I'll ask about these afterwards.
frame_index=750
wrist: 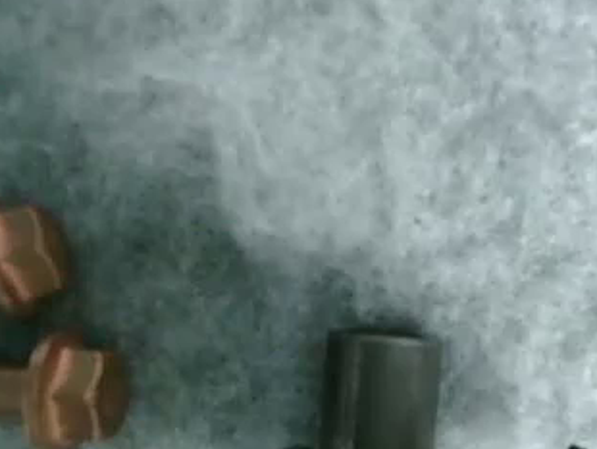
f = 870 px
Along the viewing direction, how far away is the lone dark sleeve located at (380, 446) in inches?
4.8 inches

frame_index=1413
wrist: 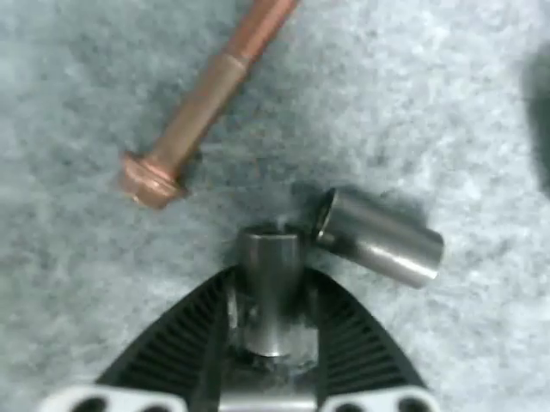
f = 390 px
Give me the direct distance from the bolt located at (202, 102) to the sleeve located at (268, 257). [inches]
2.0 inches

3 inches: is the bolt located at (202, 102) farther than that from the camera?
yes

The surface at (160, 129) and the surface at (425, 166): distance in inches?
3.5 inches

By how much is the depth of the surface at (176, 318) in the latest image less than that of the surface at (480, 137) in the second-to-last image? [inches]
1.5 inches

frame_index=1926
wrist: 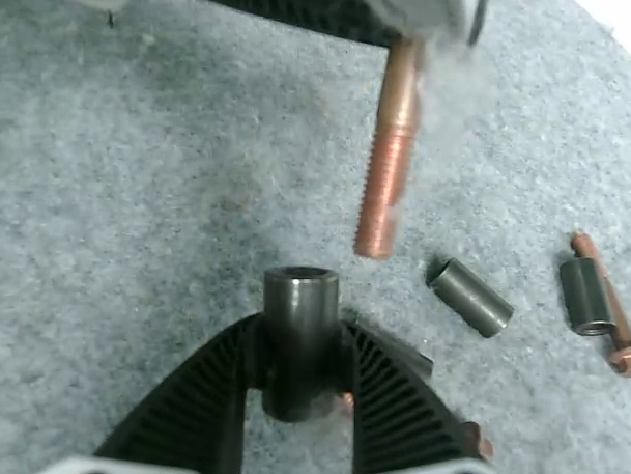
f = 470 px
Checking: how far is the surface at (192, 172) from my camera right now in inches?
7.7 inches

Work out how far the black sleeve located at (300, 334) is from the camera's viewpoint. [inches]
4.5 inches

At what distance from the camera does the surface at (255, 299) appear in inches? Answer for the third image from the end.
5.5 inches

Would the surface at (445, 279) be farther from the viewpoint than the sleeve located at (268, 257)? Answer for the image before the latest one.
yes

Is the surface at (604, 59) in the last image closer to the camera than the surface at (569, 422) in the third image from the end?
no

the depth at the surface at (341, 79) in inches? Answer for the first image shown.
5.5 inches

